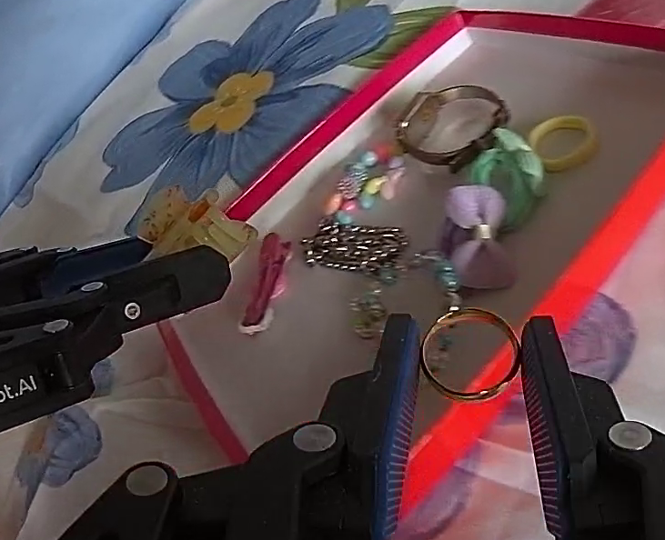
Q1. Farther one, the point at (122,5) or the point at (450,535)? Reply in plain English.
A1. I think the point at (122,5).

Q2. Which is nearer in depth, the point at (478,535) or the point at (640,478)? Reply in plain English.
A2. The point at (640,478).

Q3. distance from camera to the point at (61,122)? Give it in inches. Round it. Reply in plain English.
A3. I'd say 23 inches.

Q4. What's the depth of the point at (65,298) in this frame? Give it in inches. Round it. Reply in plain English.
A4. 6 inches from the camera.

Q5. What's the depth of the point at (30,488) in this frame? Give it in inches. Round it. Reply in plain English.
A5. Roughly 11 inches from the viewpoint.

